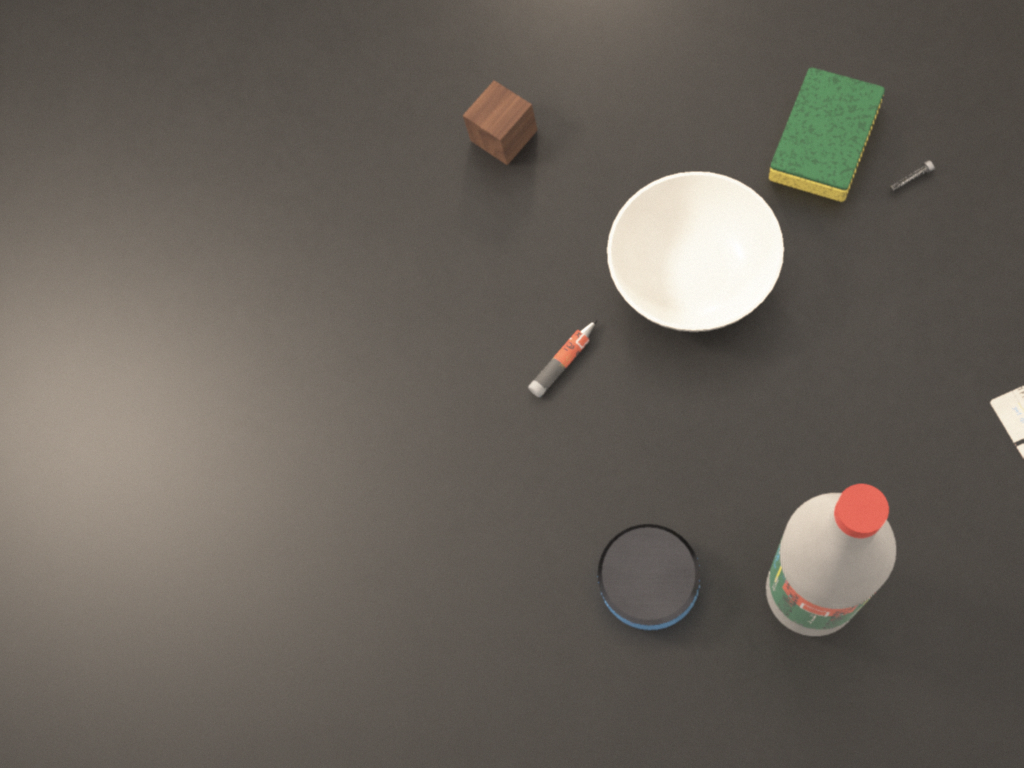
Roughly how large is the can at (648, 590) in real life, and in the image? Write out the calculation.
Physical size ≈ 8.7 cm
Edges: (648, 524), (648, 629)
Size in the image = 629 - 524 = 105 px
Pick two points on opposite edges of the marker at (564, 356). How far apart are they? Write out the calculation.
Physical size ≈ 9.0 cm
Edges: (533, 393), (596, 320)
Size in the image = √((596 - 533)² + (393 - 320)²) = 96 px
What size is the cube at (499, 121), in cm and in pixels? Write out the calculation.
Physical size ≈ 6.3 cm
Edges: (476, 101), (525, 143)
Size in the image = √((525 - 476)² + (143 - 101)²) = 65 px
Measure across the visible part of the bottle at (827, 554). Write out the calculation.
Physical size ≈ 7.4 cm
Edges: (790, 520), (872, 595)
Size in the image = √((872 - 790)² + (595 - 520)²) = 111 px
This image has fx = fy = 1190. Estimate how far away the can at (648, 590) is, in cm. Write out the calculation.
Depth = focal length · physical size / size in the image = 1190 · 8.7 / 105 = 98.6 cm
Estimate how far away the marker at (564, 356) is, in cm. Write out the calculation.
Depth = focal length · physical size / size in the image = 1190 · 9.0 / 96 = 111.6 cm
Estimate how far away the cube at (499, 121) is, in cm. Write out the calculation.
Depth = focal length · physical size / size in the image = 1190 · 6.3 / 65 = 115.3 cm
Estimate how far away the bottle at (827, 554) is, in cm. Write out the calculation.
Depth = focal length · physical size / size in the image = 1190 · 7.4 / 111 = 79.3 cm
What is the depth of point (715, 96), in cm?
116.9
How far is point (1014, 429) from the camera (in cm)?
102.3
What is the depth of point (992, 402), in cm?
103.4
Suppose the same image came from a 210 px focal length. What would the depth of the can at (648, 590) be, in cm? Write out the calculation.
Depth = focal length · physical size / size in the image = 210 · 8.7 / 105 = 17.4 cm
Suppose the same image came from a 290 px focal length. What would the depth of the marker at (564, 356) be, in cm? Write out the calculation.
Depth = focal length · physical size / size in the image = 290 · 9.0 / 96 = 27.2 cm
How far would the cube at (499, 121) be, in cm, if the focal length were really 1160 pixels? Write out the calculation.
Depth = focal length · physical size / size in the image = 1160 · 6.3 / 65 = 112.4 cm
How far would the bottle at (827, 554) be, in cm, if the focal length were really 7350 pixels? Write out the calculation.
Depth = focal length · physical size / size in the image = 7350 · 7.4 / 111 = 490.0 cm
